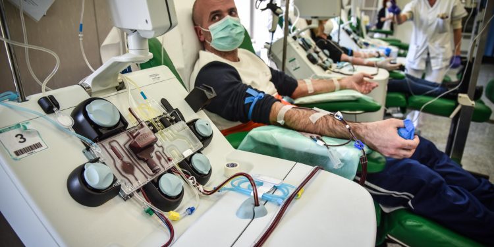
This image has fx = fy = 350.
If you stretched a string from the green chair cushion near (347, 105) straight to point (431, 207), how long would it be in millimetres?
around 580 mm
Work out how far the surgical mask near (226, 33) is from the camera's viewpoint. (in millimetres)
around 1285 mm
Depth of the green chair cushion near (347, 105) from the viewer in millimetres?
around 1448 mm
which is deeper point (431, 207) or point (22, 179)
point (431, 207)
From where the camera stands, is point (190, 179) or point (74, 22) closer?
point (190, 179)
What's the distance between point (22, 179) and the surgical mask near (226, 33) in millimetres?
around 852 mm
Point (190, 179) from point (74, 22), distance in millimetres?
around 627 mm
